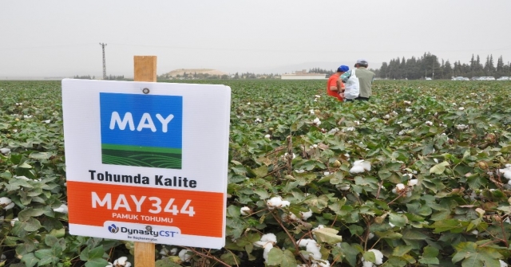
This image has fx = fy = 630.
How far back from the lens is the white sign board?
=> Looking through the camera, the white sign board is about 1.92 metres away.
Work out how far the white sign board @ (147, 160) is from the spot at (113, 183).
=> The 3D distance between the white sign board @ (147, 160) and the spot at (113, 183) comes to 0.13 metres.
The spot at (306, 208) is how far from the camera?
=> The camera is separated from the spot at (306, 208) by 2.25 metres.
